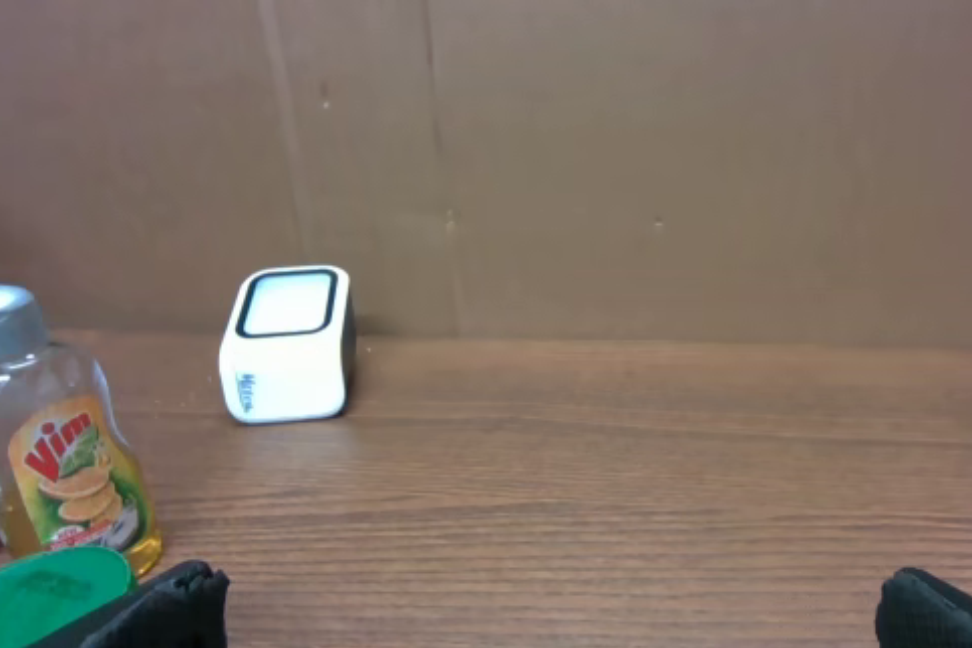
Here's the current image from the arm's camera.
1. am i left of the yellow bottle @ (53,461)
No.
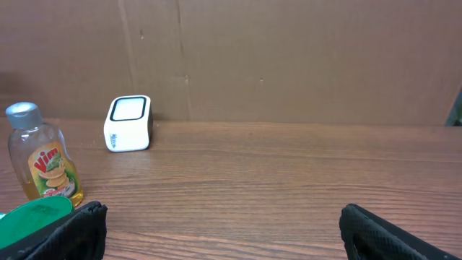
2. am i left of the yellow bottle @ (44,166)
No.
